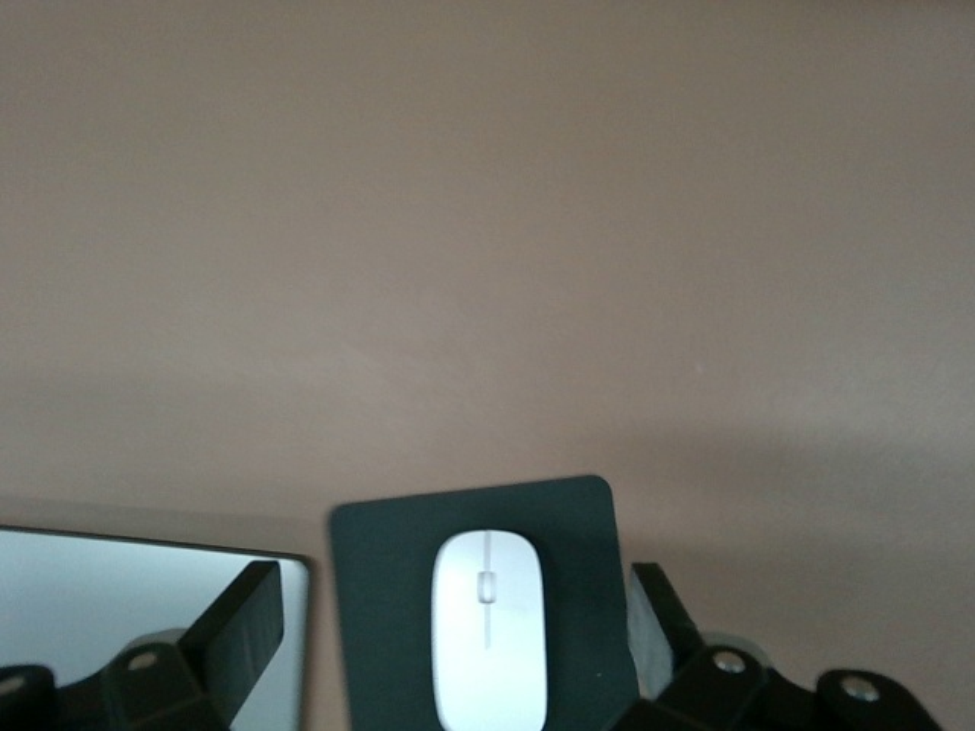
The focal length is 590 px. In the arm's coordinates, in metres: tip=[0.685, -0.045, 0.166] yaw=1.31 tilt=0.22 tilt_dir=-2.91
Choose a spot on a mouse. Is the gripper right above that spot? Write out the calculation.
Mouse: pixel (489, 593)
Going straight down, the gripper lands at: (506, 516)
Error right in the image: about -0.008 m
Error up in the image: about -0.036 m
Image right, in the arm's axes = (cos(yaw), sin(yaw)) = (cos(1.31), sin(1.31)) = (0.258, 0.966)
Image up, in the arm's axes = (-sin(yaw), cos(yaw)) = (-0.966, 0.258)
Move = error right * image right + error up * image up = -0.008 * (0.258, 0.966) + (-0.036) * (-0.966, 0.258) = (0.033, -0.017) m
New position = tip + move = (0.685, -0.045) + (0.033, -0.017) = (0.718, -0.062) m
Distance to move = sqrt(0.033^2 + (-0.017)^2) = 0.037 m
Lined up (within 0.02 m)? 0.037 >= 0.02, so no
